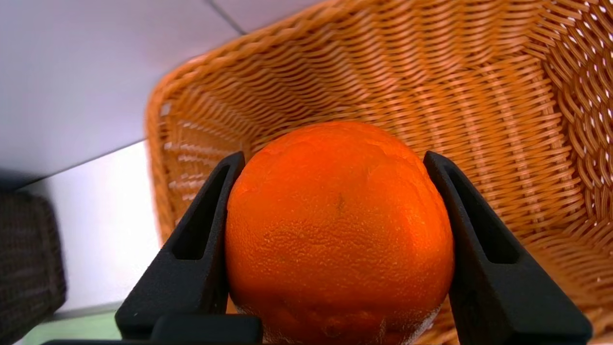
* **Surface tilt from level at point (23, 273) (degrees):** 71
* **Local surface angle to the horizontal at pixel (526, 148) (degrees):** 1
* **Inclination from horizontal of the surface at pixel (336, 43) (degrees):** 75
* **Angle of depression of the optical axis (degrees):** 71
